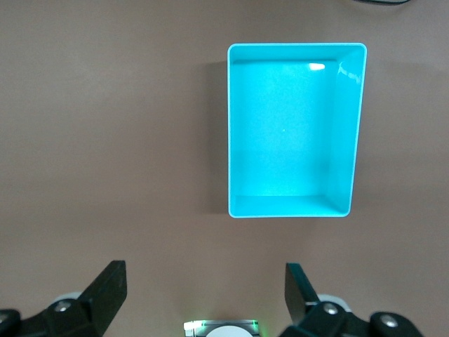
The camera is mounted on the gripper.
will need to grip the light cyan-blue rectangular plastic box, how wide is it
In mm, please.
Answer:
Roughly 258 mm.
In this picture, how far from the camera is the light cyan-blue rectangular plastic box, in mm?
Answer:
Maybe 579 mm.
